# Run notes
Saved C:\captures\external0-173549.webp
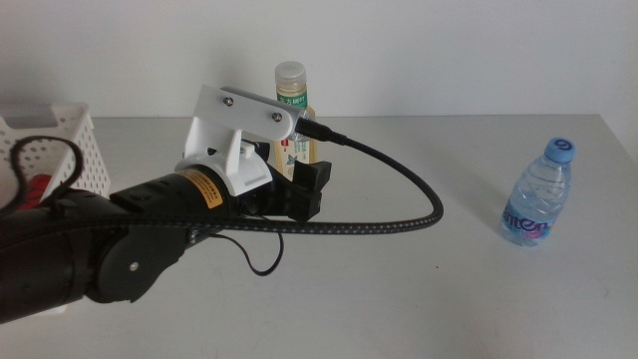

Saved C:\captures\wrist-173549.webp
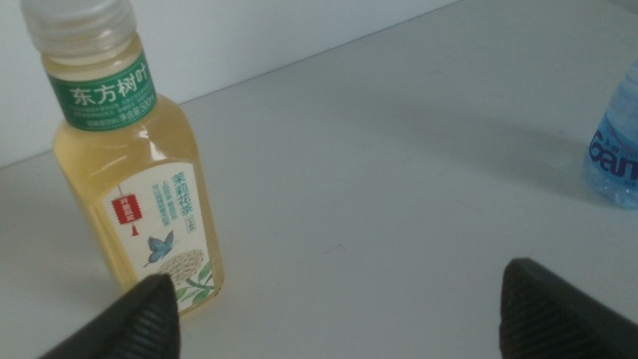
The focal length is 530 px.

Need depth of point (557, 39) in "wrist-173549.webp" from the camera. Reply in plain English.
The distance between the lens and point (557, 39) in "wrist-173549.webp" is 60 centimeters.
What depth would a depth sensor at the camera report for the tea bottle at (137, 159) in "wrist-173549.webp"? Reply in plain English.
In camera coordinates, the tea bottle at (137, 159) in "wrist-173549.webp" has a depth of 25 centimeters.
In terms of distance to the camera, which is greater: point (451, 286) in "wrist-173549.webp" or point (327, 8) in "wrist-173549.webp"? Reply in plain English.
Out of point (451, 286) in "wrist-173549.webp" and point (327, 8) in "wrist-173549.webp", the one further from the camera is point (327, 8) in "wrist-173549.webp".
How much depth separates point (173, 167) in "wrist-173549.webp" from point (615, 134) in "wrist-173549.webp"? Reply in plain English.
Depth-wise, point (615, 134) in "wrist-173549.webp" exceeds point (173, 167) in "wrist-173549.webp" by 10 centimeters.
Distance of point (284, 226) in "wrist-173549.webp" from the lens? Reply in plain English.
Judging by eye, point (284, 226) in "wrist-173549.webp" is 40 centimeters from the camera.
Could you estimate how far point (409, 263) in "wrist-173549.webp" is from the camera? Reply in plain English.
Along the camera's viewing axis, point (409, 263) in "wrist-173549.webp" is 38 centimeters out.
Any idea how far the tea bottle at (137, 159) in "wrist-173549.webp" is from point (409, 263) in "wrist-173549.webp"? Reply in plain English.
Point (409, 263) in "wrist-173549.webp" lies at a distance from the tea bottle at (137, 159) in "wrist-173549.webp" of about 21 centimeters.
